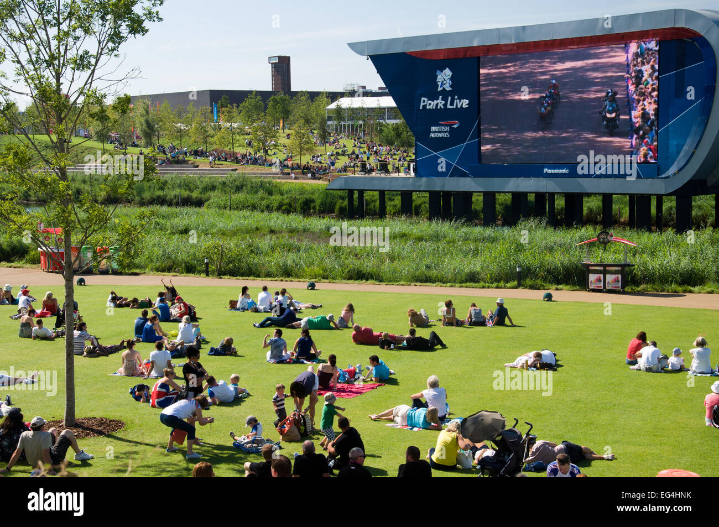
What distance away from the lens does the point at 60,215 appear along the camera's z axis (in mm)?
12523

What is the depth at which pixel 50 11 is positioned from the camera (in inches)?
509

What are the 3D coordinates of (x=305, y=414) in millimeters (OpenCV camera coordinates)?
(-1049, 2907, 13609)

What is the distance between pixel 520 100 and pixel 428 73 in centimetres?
735

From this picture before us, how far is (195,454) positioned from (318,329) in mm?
10883

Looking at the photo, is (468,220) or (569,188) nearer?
(569,188)

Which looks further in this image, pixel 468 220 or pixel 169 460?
pixel 468 220

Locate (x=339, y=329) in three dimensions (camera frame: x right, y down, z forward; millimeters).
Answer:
(-640, 2162, 23031)

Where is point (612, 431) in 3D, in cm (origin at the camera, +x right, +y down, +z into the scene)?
(471, 313, 1316)

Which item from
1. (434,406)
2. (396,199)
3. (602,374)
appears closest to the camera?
(434,406)

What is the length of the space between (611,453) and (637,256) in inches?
885

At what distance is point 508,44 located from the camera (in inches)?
1836

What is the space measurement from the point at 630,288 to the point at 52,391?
78.0 feet

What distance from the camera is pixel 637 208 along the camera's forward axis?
45.2 metres

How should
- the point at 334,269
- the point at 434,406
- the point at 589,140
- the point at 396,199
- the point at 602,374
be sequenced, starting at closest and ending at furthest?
1. the point at 434,406
2. the point at 602,374
3. the point at 334,269
4. the point at 589,140
5. the point at 396,199

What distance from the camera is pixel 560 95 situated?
45125 mm

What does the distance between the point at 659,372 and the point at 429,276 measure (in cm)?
1744

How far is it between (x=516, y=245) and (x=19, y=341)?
23592mm

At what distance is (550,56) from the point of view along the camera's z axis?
148 feet

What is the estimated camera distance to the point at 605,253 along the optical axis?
110 feet

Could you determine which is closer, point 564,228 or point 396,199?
point 564,228

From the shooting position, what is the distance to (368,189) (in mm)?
55969

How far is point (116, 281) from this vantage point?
3400cm
